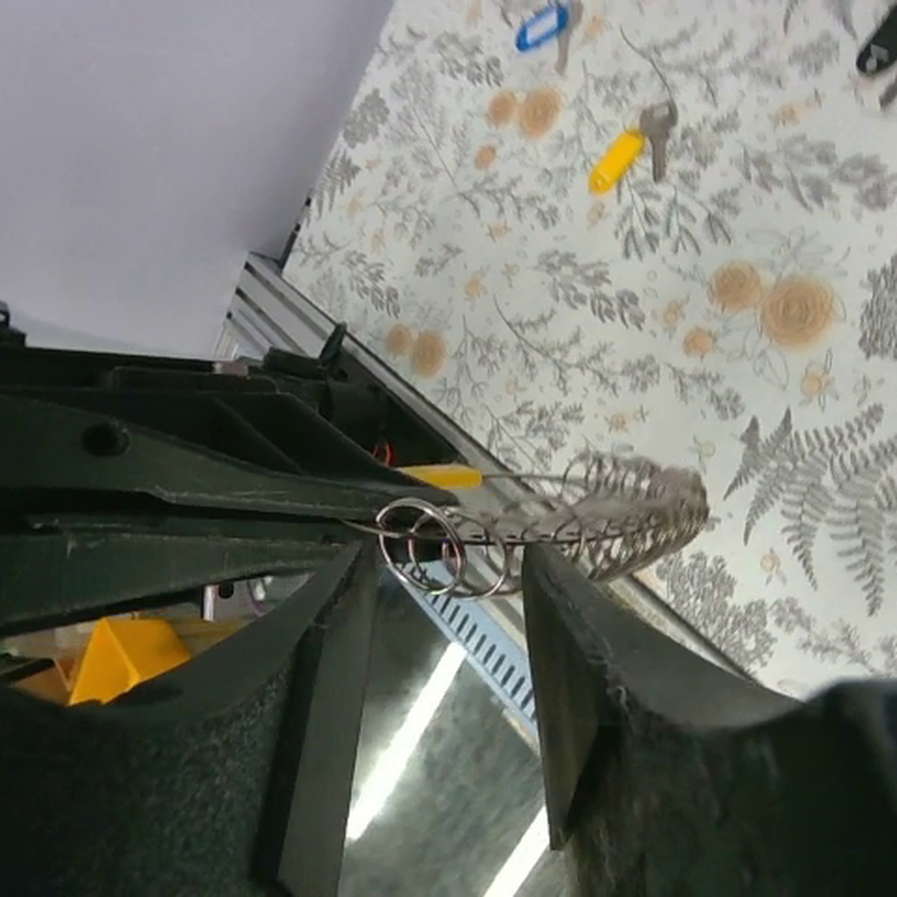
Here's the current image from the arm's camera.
- If a tape measure were stretched from the black key seen at (896, 30) to the yellow key seen at (615, 159), which way would it unroll in the image, left or right?
A) left
B) right
- A
- Suppose the robot picks up the yellow key seen at (615, 159), then the black key seen at (896, 30). Which way does its hand move between the picks, left or right?
A) left
B) right
- B
